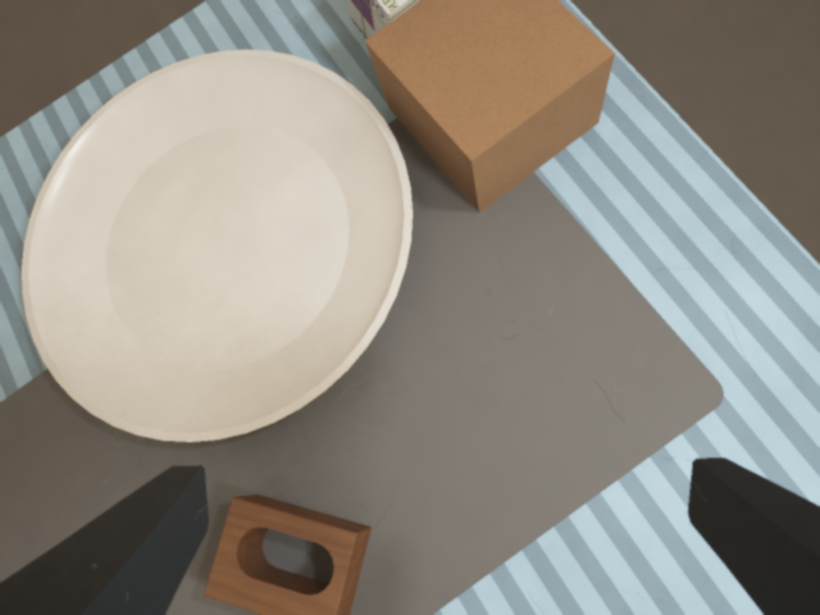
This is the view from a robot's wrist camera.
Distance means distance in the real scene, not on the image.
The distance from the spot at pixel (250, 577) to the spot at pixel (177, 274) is 19.2 centimetres.
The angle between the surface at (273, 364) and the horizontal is 22°.
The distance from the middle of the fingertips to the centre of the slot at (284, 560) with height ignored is 11.0 centimetres.
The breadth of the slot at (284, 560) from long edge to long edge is 2.5 centimetres.
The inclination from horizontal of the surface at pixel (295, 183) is 0°.
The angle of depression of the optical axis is 72°.
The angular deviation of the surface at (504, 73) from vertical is 90°.
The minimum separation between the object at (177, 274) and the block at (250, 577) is 3.2 centimetres.
